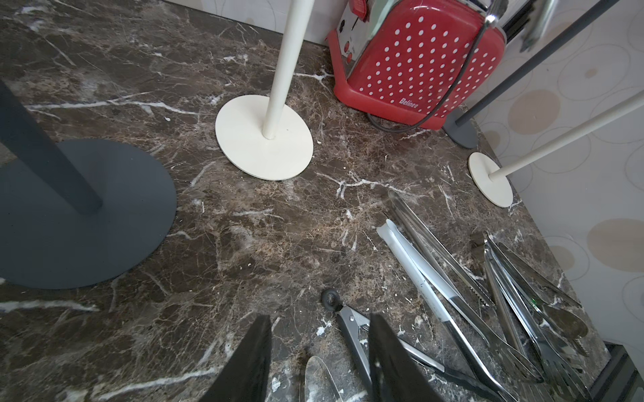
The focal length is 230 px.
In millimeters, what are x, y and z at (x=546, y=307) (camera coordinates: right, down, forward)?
(434, 190, 428)

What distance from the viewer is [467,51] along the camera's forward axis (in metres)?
0.349

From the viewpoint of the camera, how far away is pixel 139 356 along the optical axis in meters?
0.185

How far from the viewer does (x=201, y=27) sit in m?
0.364

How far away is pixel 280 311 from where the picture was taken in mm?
241

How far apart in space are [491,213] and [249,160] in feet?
1.654

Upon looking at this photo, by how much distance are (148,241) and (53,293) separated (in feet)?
0.229

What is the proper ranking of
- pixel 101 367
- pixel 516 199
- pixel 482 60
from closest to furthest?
1. pixel 101 367
2. pixel 482 60
3. pixel 516 199

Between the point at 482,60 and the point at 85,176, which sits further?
the point at 482,60

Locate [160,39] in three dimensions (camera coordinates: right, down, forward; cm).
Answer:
(-22.7, -21.6, 32.1)

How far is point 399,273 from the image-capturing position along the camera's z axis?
32.5cm

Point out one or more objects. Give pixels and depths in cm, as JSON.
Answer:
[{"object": "table", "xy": [244, 226], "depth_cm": 26.2}]

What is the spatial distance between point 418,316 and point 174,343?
0.287 m

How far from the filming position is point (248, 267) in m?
0.246

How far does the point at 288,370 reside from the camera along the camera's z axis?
0.730ft

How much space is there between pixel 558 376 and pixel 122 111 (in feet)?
2.349

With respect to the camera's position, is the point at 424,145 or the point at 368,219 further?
the point at 424,145

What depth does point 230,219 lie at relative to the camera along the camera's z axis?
259mm
